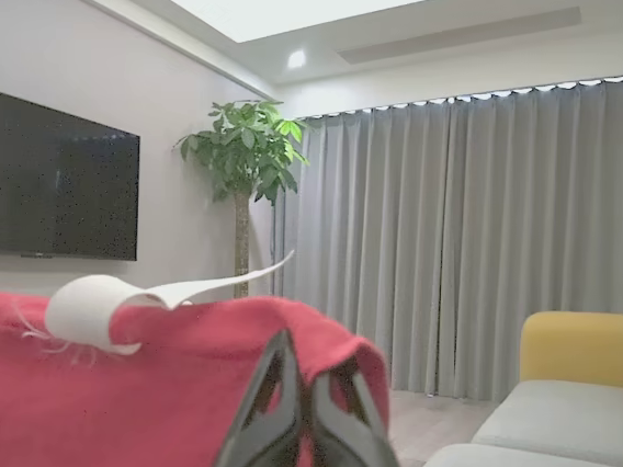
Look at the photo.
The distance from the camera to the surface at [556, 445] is 5.0 feet.
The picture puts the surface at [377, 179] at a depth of 13.3 feet.
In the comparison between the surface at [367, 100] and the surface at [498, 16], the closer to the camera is the surface at [498, 16].
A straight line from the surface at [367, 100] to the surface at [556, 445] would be 10.1 feet long.
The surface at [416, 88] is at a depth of 13.0 feet.
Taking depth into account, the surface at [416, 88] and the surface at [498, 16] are 2.5 feet apart.
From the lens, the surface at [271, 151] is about 11.9 feet away.
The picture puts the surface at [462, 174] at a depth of 12.3 feet.
